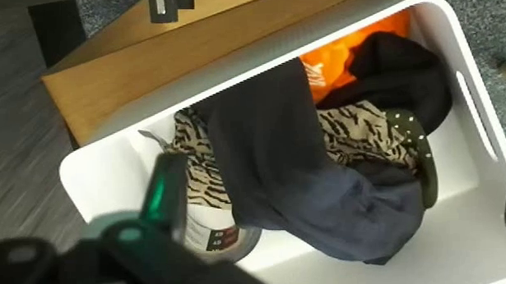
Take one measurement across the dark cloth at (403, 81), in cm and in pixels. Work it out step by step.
Real size ≈ 10.5 cm
Edge pixels: (348, 69), (450, 92)
Size in pixels = √((450 - 348)² + (92 - 69)²) = 105 px
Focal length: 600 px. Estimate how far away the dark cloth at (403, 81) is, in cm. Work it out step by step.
Depth = focal length × real size / size in pixels = 600 × 10.5 / 105 = 60.0 cm
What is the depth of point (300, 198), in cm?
53.4
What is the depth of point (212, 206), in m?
0.69
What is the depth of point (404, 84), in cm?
60.0
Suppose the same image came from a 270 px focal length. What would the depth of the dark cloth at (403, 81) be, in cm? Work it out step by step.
Depth = focal length × real size / size in pixels = 270 × 10.5 / 105 = 27.0 cm
